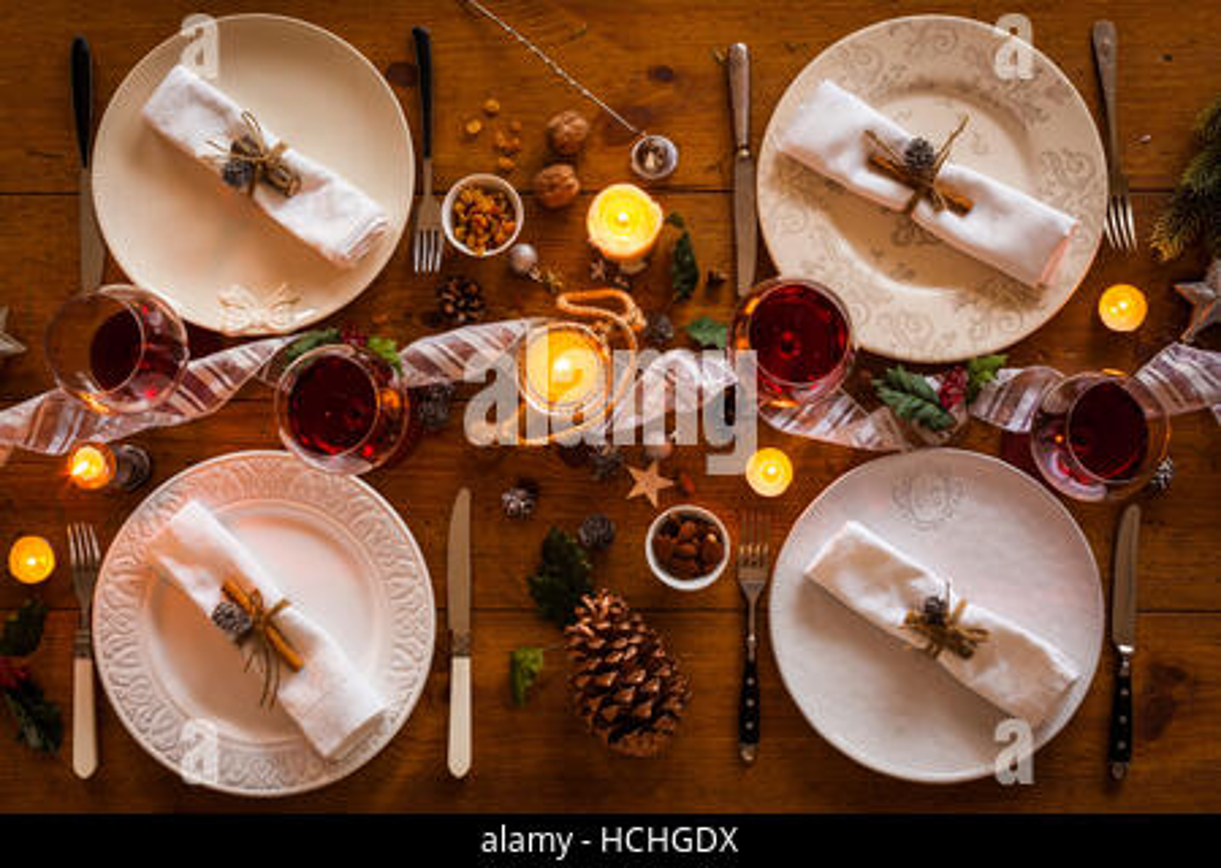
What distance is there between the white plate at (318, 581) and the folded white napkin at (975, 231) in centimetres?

about 57.4 centimetres

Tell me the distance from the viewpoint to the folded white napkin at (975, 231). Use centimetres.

about 84.7 centimetres

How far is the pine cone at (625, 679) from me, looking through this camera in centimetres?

about 82.4 centimetres

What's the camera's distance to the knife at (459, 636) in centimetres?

about 86.8 centimetres

